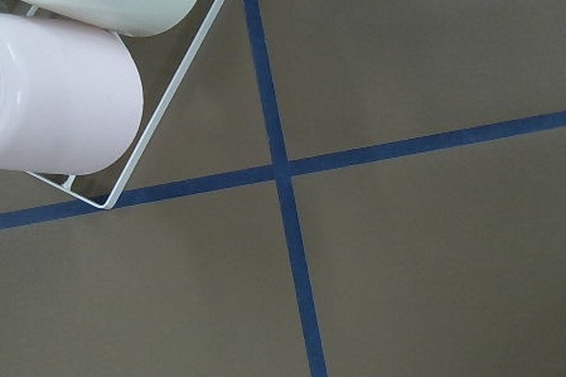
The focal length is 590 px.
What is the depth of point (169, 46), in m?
0.378
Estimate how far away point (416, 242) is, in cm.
36.3
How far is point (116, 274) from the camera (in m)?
0.367
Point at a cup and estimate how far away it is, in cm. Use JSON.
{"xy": [3, 90], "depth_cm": 21.9}
